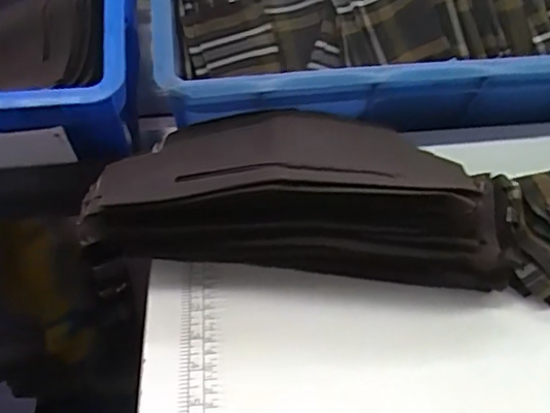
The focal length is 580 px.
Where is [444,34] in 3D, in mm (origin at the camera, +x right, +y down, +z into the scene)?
(178, -180, 597)

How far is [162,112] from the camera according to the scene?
0.754m

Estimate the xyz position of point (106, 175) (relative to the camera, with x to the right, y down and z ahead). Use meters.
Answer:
(-0.135, -0.025, 0.472)

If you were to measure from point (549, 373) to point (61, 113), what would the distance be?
0.439 metres

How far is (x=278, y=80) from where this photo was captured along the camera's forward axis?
540 mm

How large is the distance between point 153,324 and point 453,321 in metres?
0.204

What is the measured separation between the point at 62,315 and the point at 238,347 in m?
0.628

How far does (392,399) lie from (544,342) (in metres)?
0.108

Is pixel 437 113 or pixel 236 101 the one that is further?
pixel 437 113

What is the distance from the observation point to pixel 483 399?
0.356 m

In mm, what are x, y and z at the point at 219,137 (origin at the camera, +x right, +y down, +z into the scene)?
(-50, -62, 521)

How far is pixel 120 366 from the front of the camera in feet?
3.246

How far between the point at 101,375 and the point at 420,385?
75.9 centimetres

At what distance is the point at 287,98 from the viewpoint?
1.805 ft

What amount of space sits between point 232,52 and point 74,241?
0.362 m

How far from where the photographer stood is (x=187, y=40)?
647mm

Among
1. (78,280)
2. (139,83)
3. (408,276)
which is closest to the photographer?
(408,276)

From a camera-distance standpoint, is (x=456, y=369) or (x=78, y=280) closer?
(x=456, y=369)

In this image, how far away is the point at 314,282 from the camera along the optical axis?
41.9 centimetres

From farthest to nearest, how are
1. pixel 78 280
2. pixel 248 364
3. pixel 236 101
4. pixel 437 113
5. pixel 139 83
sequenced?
1. pixel 78 280
2. pixel 139 83
3. pixel 437 113
4. pixel 236 101
5. pixel 248 364

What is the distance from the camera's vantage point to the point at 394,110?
600mm

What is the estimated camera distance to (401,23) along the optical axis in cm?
62.4

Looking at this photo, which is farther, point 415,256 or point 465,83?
point 465,83
